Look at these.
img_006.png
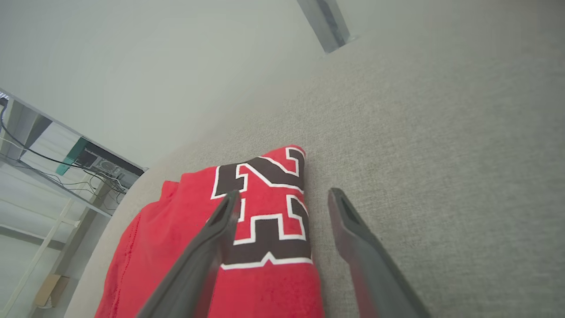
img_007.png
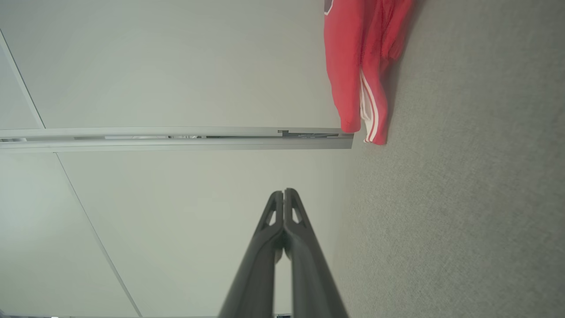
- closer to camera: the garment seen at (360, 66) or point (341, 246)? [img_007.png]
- the garment seen at (360, 66)
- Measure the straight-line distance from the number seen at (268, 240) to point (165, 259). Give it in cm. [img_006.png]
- approx. 8.6 centimeters
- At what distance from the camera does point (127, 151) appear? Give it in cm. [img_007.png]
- approx. 72.0 centimeters
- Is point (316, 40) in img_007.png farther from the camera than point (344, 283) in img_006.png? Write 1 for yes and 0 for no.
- 1
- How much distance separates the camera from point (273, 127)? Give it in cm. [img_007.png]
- approx. 69.8 centimeters
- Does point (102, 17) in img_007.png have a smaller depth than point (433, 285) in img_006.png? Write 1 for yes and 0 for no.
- 0
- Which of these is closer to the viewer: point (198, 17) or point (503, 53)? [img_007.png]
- point (503, 53)
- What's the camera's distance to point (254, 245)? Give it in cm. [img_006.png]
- approx. 12.6 centimeters
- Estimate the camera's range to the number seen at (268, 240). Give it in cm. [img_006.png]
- approx. 12.5 centimeters
